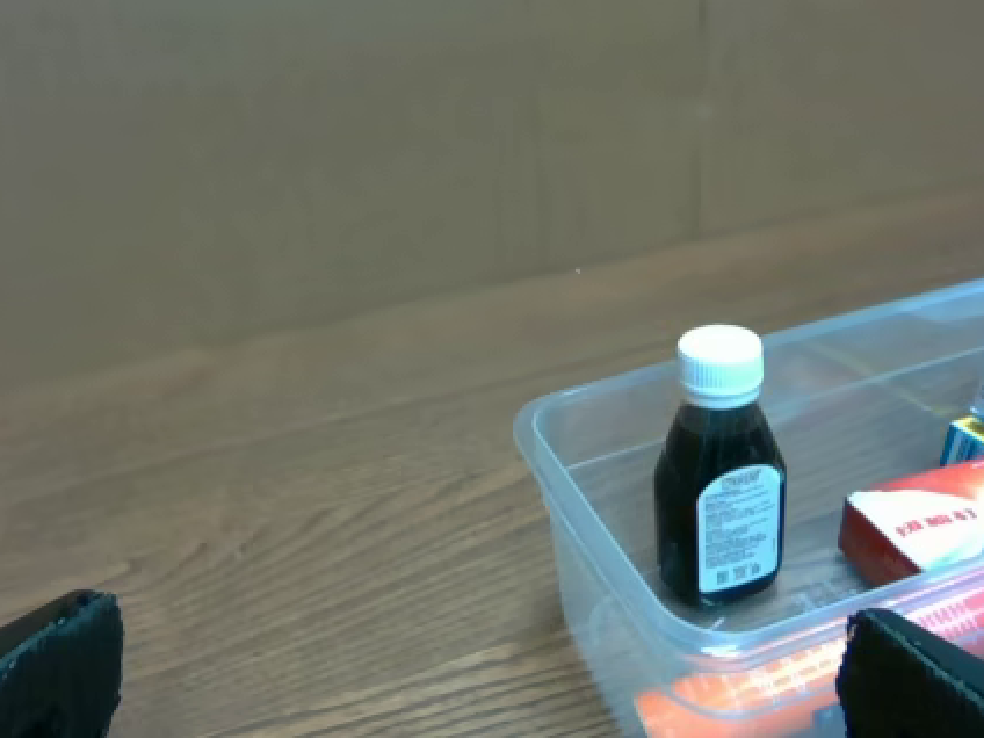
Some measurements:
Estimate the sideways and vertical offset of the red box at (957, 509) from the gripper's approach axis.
Right by 7.5 in, down by 4.3 in
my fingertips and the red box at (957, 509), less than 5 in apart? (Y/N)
N
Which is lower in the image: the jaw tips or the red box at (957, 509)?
The jaw tips
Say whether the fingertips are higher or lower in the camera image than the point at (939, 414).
Lower
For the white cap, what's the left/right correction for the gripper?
Right by 3.4 in
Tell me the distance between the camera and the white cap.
10.6 in
